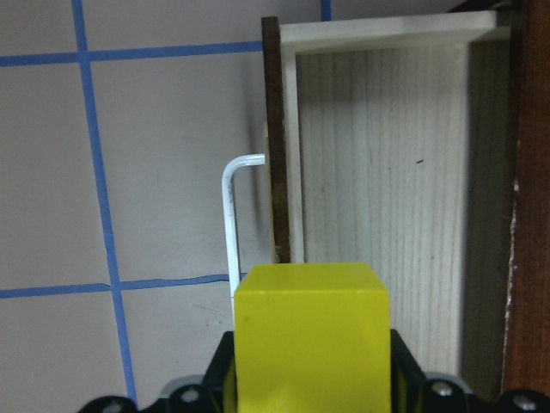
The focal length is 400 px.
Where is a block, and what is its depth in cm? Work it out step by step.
Location: (312, 322)
Endpoints: (235, 338), (388, 338)
Size in pixels = 388 - 235 = 153 px
Actual size ~ 4.9 cm
Distance from the camera = focal length * actual size / size in pixels = 400 * 4.9 / 153 = 12.8 cm
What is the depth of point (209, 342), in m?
0.457
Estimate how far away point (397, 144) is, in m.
0.295
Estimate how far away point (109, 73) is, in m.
0.394
